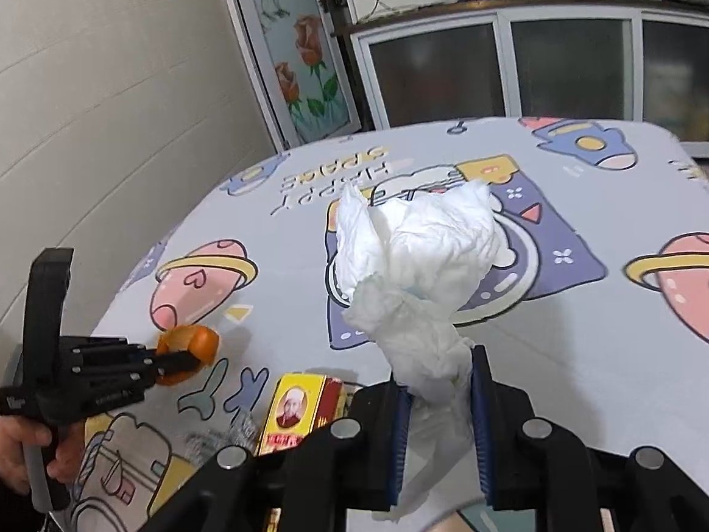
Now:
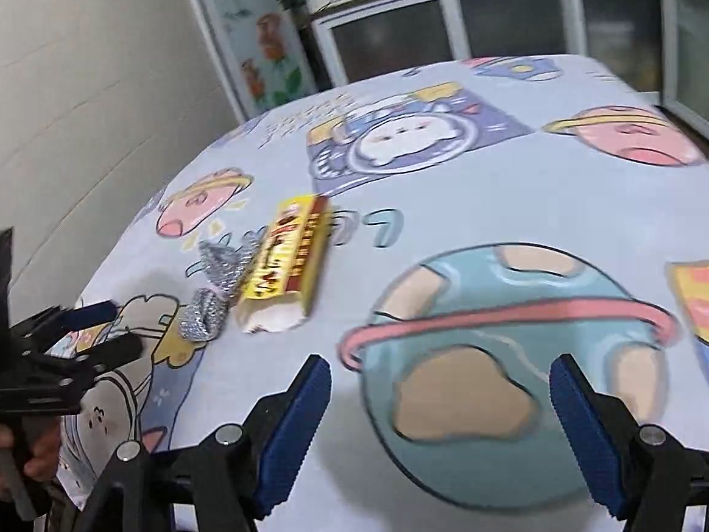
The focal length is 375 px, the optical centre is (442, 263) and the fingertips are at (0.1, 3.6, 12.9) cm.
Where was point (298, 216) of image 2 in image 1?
[302, 419]
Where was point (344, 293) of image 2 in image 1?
[367, 531]
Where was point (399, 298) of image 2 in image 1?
out of view
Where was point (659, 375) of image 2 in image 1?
out of view
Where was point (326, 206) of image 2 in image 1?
[338, 405]
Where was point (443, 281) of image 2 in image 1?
out of view
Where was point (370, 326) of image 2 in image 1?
out of view
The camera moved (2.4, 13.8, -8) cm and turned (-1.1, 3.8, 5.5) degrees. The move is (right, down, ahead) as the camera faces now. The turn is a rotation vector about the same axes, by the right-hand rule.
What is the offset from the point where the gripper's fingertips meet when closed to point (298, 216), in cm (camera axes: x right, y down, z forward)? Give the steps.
Match in image 1: (302, 419)
Lens distortion: too large to triangulate
Depth ≈ 28.1 cm
Right of the camera ≈ -11.4 cm
Down from the camera ≈ -3.8 cm
Offset = (right, down, depth) - fingertips = (-11.4, -3.8, 28.1) - (0.1, 3.6, 12.9) = (-11.5, -7.4, 15.2) cm
Would the fingertips close on that exact spot? no
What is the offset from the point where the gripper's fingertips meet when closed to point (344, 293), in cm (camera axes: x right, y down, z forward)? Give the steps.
Match in image 1: (367, 531)
Lens distortion: too large to triangulate
Depth ≈ 25.9 cm
Right of the camera = (x - centre x) · depth / focal length = (344 - 442) · 25.9 / 375 = -6.8 cm
Down from the camera = (y - centre y) · depth / focal length = (293 - 263) · 25.9 / 375 = 2.1 cm
Offset = (right, down, depth) - fingertips = (-6.8, 2.1, 25.9) - (0.1, 3.6, 12.9) = (-6.9, -1.5, 13.0) cm
Would the fingertips close on that exact spot? no
